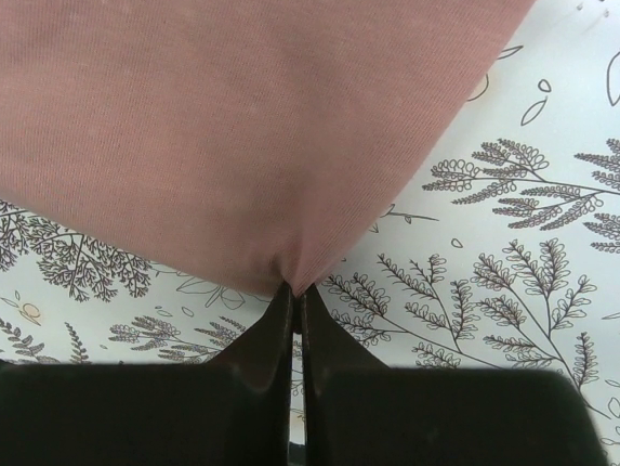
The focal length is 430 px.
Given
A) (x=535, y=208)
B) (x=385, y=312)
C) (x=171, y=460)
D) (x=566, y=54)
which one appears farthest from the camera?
(x=385, y=312)

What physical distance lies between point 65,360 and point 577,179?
212mm

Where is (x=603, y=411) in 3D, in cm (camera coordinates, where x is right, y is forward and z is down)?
(11.1, 16.1, 6.8)

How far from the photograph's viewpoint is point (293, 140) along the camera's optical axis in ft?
0.405

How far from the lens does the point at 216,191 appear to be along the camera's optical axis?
133 mm

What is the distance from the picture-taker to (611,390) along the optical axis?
0.155 meters

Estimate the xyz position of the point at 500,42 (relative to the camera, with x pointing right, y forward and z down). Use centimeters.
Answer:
(4.6, 10.2, -4.6)

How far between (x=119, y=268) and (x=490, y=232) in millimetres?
131

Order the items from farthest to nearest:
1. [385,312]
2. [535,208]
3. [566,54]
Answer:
[385,312]
[535,208]
[566,54]

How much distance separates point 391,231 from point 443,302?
33mm

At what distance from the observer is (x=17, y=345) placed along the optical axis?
0.188 m

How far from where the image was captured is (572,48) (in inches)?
4.11

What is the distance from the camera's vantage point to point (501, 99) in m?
0.112

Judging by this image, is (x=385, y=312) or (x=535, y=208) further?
(x=385, y=312)

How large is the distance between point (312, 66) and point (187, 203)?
0.190 ft

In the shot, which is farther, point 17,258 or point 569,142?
point 17,258

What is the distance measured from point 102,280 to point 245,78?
98mm

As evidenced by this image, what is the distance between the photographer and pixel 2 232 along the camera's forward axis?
157mm

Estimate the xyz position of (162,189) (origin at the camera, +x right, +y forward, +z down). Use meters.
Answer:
(-0.047, 0.134, -0.014)

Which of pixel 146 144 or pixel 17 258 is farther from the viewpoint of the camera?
pixel 17 258

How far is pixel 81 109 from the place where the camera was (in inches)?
4.90

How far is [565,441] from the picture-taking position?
30mm

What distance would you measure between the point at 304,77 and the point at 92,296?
121mm
